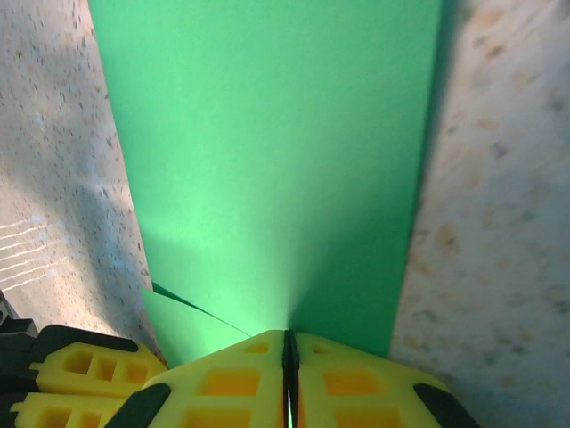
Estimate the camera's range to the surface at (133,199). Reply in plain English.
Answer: The camera sees the surface at (133,199) at a depth of 13.3 centimeters.
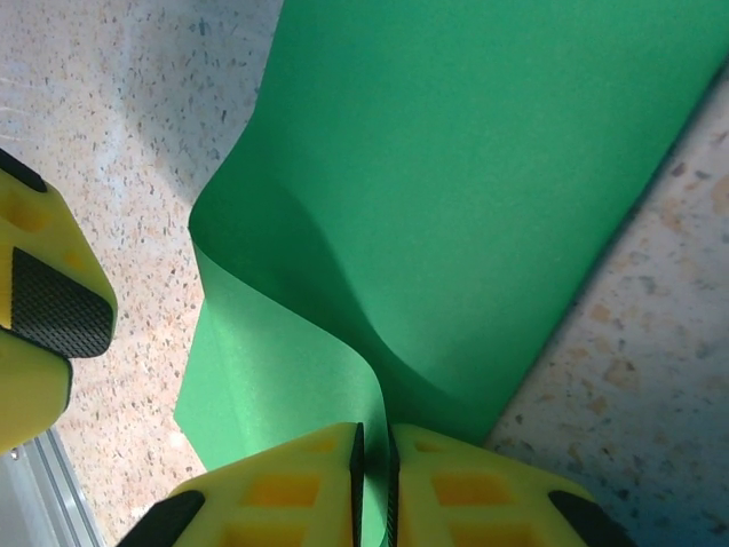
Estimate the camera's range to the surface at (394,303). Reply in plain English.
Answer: The camera sees the surface at (394,303) at a depth of 9.2 centimeters.
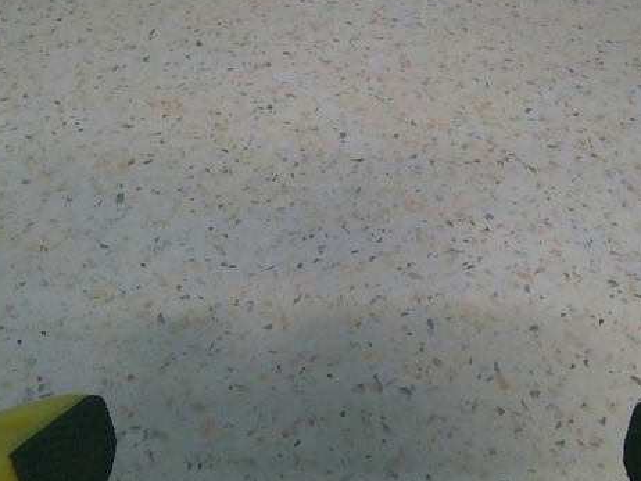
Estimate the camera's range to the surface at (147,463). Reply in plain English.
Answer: The camera sees the surface at (147,463) at a depth of 15.7 centimeters.
